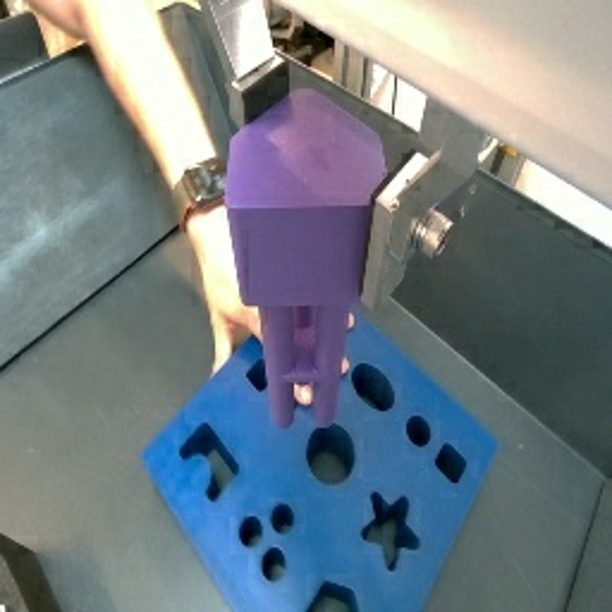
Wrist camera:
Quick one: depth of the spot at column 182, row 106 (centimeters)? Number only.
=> 38.0
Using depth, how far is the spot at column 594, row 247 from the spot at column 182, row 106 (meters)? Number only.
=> 0.394
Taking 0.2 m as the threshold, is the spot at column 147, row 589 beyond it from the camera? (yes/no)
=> Yes.
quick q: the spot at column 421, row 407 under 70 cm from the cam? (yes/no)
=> Yes.
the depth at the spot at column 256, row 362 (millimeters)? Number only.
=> 374
